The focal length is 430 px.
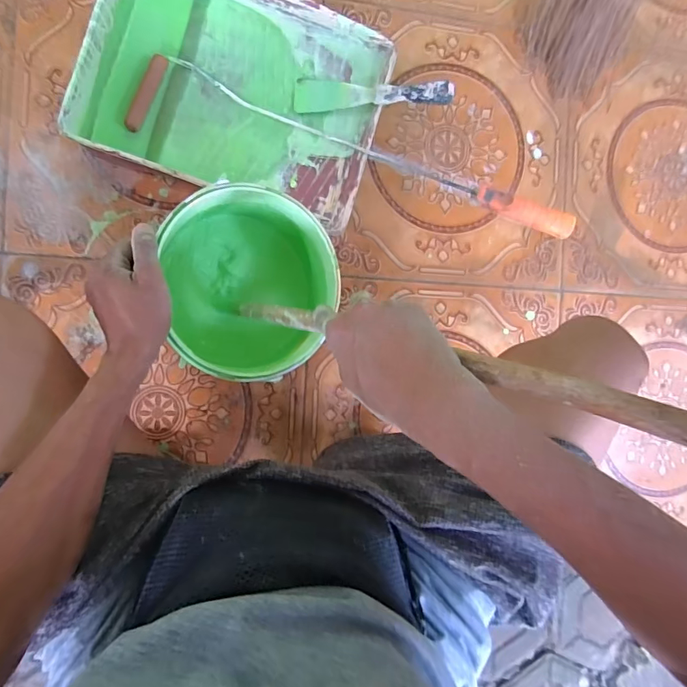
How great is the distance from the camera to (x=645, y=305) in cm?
75.1

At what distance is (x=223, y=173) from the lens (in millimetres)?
550

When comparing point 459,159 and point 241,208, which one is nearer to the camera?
point 241,208

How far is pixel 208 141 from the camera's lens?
0.542 m

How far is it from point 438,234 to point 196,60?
417mm

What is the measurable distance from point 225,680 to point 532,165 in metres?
0.748

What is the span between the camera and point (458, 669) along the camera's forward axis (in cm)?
37.5

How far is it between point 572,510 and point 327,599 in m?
0.156

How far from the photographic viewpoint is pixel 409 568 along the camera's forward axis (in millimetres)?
377

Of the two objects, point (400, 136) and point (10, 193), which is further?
point (400, 136)

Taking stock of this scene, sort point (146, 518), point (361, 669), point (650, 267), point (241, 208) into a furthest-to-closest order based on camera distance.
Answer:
point (650, 267) > point (241, 208) > point (146, 518) > point (361, 669)

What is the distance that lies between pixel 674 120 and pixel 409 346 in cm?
79.7

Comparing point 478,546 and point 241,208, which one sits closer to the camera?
point 478,546

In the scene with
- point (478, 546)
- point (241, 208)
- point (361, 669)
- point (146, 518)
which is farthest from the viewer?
point (241, 208)

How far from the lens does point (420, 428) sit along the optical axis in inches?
10.61

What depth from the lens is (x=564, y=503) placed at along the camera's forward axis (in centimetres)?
25.3

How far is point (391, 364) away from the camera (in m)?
0.278

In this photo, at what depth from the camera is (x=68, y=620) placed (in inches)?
11.96

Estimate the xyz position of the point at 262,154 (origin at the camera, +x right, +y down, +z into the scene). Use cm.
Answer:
(-11.2, -25.6, 56.0)

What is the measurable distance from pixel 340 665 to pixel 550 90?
0.805 m

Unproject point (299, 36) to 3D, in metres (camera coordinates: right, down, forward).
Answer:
(-0.062, -0.421, 0.566)

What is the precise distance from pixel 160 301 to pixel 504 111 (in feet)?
2.002

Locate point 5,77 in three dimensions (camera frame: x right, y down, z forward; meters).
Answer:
(-0.437, -0.344, 0.501)
